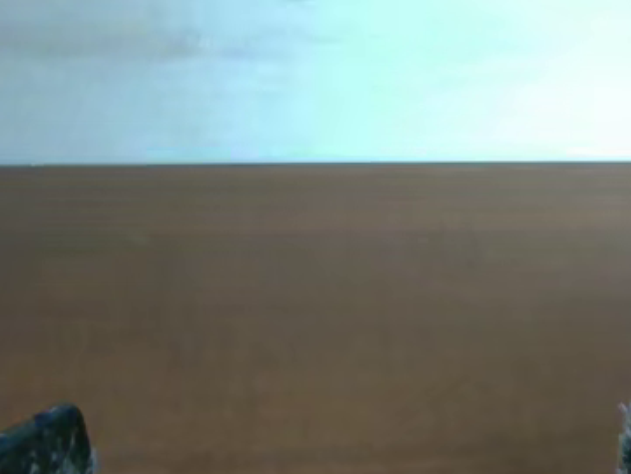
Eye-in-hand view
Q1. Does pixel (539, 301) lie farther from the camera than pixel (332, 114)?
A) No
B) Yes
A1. A

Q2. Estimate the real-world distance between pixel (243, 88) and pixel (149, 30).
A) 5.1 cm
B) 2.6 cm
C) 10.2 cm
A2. C

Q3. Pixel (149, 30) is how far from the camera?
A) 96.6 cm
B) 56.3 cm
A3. B

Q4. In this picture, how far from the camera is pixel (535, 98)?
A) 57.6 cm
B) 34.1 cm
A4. A

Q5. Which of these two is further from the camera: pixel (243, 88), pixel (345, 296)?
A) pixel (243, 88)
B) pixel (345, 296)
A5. A

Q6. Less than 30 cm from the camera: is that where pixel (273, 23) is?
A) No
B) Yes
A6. A

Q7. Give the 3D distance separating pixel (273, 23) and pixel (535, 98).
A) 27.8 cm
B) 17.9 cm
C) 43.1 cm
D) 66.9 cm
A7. A

